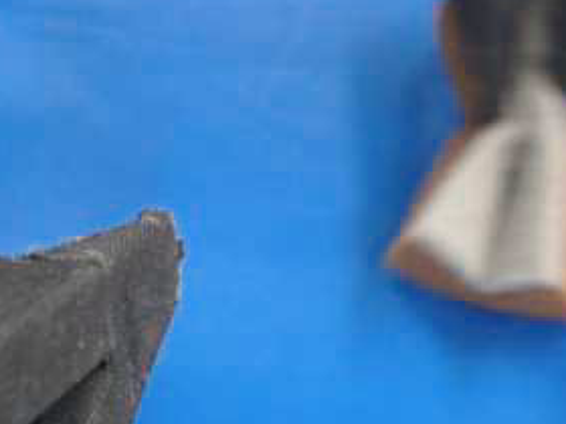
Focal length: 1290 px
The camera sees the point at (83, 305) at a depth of 13.4 cm.
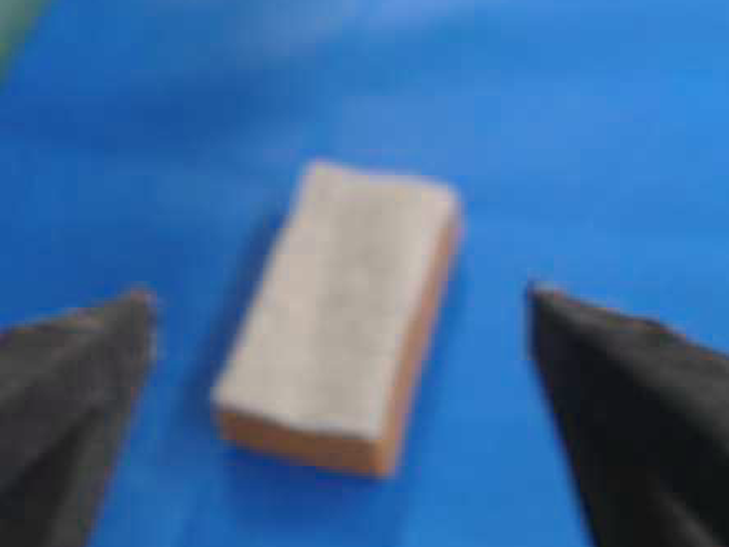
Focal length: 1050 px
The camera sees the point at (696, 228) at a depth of 39.0 cm.
